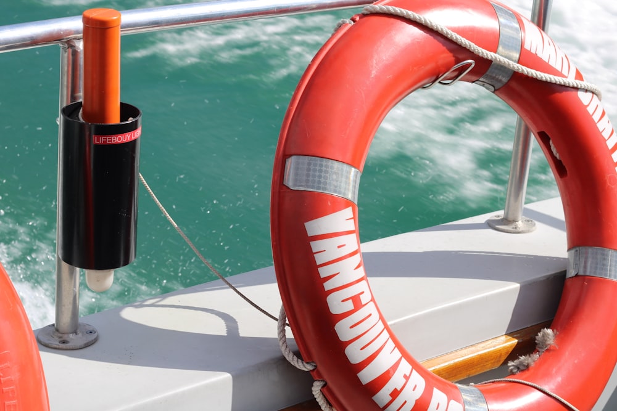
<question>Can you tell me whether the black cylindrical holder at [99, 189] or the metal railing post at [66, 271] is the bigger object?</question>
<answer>It's the metal railing post.</answer>
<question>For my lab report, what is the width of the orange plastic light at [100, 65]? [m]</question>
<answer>It's about 0.05 m across.</answer>
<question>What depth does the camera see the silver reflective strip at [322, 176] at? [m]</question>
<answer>I'd say 1.81 m.</answer>
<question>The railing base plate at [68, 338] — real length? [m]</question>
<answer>My estimate is 0.09 m.</answer>
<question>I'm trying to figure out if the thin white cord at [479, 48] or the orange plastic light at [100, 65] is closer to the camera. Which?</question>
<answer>The orange plastic light is in front.</answer>
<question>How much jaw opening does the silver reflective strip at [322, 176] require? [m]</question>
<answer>0.05 m wide.</answer>
